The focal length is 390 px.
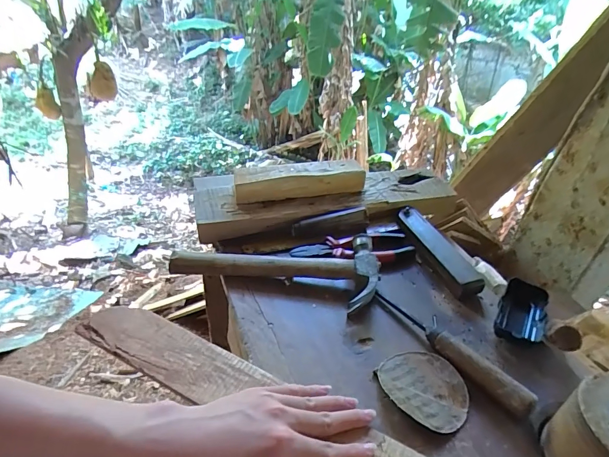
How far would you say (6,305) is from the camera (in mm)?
1825

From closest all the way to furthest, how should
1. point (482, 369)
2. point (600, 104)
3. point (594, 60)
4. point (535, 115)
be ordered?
point (482, 369)
point (600, 104)
point (594, 60)
point (535, 115)

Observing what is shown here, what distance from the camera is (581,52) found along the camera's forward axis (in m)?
0.672

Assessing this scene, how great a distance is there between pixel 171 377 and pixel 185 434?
9.7 cm

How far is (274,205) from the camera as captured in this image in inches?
23.81

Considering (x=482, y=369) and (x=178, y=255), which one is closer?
(x=482, y=369)

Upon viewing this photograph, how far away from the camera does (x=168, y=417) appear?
0.317m

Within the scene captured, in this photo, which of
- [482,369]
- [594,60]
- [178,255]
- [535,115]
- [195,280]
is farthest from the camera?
[195,280]

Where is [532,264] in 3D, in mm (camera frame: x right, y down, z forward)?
(449, 72, 760)

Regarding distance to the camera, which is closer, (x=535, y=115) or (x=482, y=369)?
(x=482, y=369)

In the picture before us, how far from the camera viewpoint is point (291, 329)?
46.7 cm

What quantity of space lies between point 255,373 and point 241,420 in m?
0.085

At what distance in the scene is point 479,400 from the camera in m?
0.400

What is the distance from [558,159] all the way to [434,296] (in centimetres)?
36.9

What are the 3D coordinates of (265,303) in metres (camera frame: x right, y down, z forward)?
(-0.050, 0.096, 0.493)

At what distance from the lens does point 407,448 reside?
13.83 inches

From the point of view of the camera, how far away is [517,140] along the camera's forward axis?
834 mm

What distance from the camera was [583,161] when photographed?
0.632 m

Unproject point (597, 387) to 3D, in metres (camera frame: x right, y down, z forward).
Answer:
(0.261, 0.141, 0.343)

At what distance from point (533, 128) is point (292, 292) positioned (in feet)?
2.121

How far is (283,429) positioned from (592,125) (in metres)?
0.656

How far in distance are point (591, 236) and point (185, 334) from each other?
0.654 meters

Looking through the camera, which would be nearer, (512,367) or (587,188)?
(512,367)
